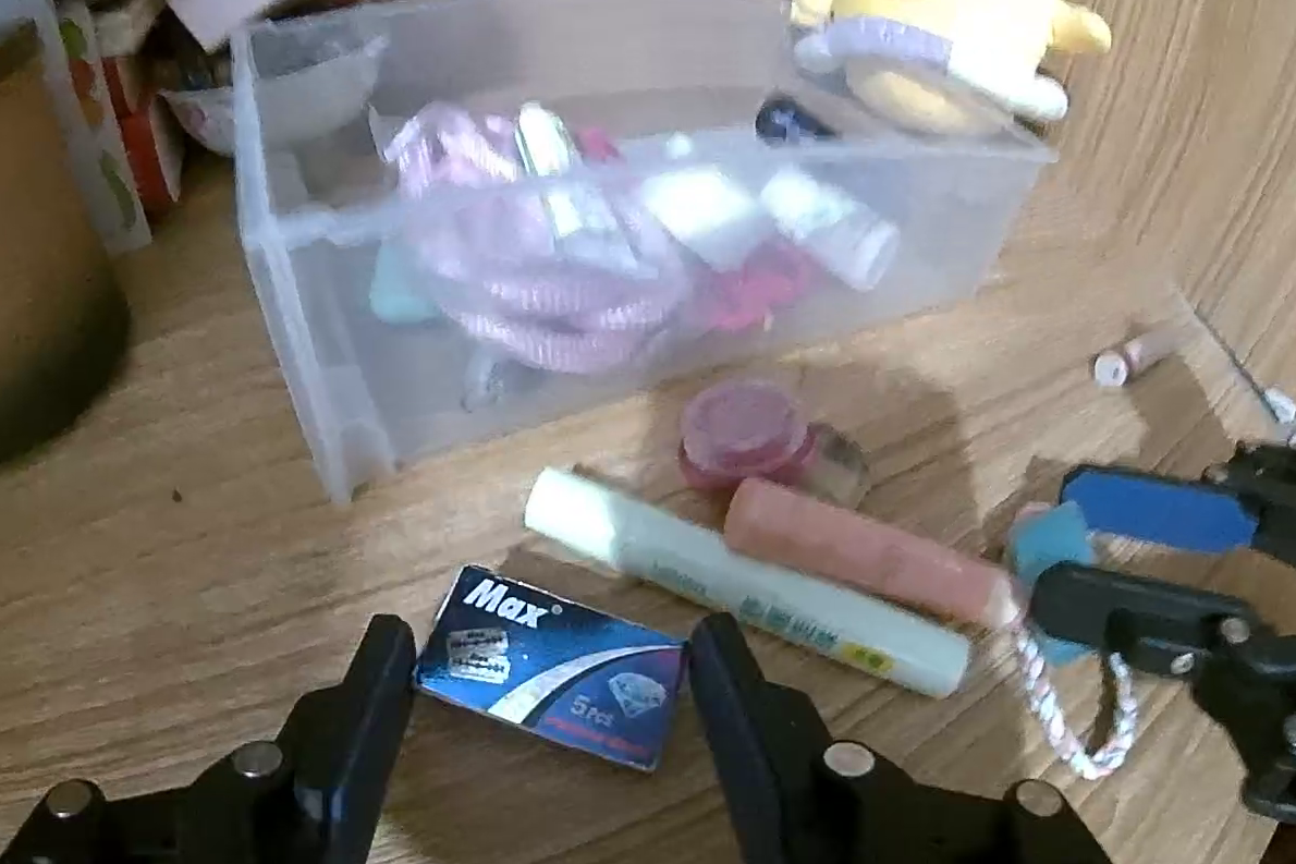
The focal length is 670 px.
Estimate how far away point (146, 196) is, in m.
0.219
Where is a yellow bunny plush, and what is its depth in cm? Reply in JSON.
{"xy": [939, 11], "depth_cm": 25.9}
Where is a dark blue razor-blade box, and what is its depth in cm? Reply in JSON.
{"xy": [576, 674], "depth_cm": 12.2}
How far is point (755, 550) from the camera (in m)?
0.138
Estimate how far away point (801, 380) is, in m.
0.195
